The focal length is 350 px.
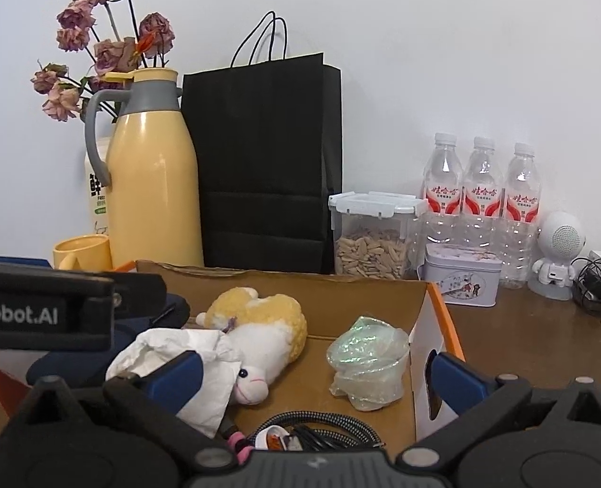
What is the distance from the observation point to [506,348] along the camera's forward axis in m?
0.316

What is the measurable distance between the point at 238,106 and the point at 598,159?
59.2 centimetres

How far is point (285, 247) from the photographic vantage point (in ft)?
1.674

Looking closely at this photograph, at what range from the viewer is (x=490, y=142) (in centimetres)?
45.9

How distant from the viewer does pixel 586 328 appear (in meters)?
0.340

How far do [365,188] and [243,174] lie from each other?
0.650ft

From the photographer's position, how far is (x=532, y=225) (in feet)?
1.443

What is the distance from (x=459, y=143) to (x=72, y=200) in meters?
0.929

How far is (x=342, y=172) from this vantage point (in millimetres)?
547

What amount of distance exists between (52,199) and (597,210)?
4.276 ft

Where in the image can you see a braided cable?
[318,426]

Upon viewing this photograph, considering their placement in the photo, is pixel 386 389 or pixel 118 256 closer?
pixel 386 389

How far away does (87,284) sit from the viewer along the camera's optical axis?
0.096 m

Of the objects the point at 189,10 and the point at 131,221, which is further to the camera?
the point at 189,10

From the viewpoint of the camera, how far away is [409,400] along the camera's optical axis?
0.810 feet

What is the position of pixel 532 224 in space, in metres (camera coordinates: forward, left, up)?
(0.440, -0.342, 0.035)

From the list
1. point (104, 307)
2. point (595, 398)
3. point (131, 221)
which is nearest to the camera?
point (595, 398)

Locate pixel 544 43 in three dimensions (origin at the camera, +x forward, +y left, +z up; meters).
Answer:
(0.404, -0.389, 0.341)

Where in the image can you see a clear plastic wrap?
[368, 363]
